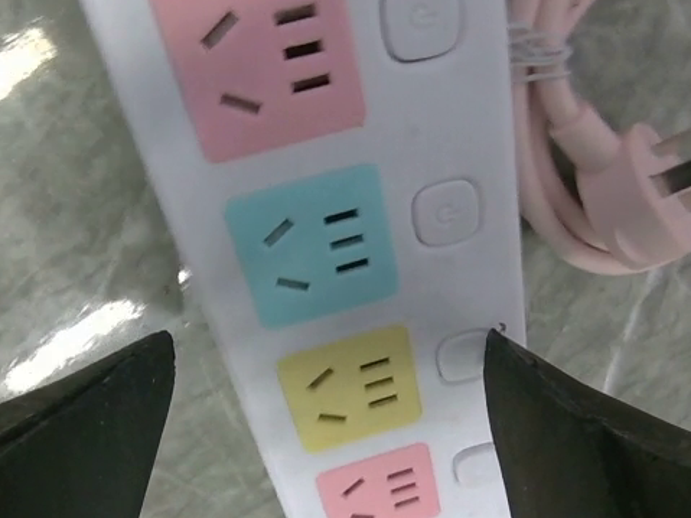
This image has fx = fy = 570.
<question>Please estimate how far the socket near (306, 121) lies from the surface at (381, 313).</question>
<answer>4.9 centimeters</answer>
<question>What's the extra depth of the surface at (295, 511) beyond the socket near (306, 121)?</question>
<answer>4.8 centimeters</answer>
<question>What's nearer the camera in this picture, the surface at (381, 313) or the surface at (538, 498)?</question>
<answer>the surface at (538, 498)</answer>
